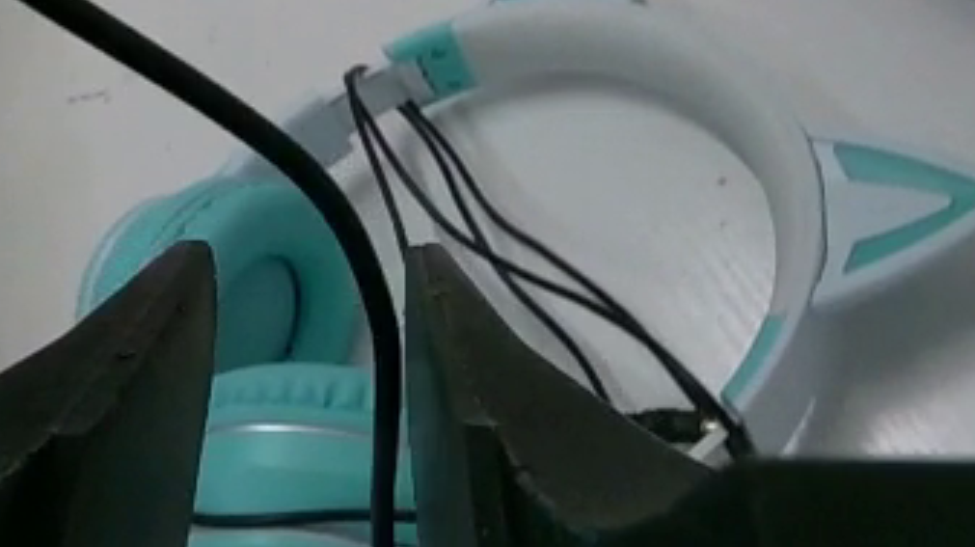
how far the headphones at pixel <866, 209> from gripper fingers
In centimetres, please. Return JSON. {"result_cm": 16.2}
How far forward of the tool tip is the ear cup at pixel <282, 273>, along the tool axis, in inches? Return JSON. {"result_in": 3.6}
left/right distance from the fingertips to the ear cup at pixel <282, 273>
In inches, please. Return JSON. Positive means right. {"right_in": -0.5}
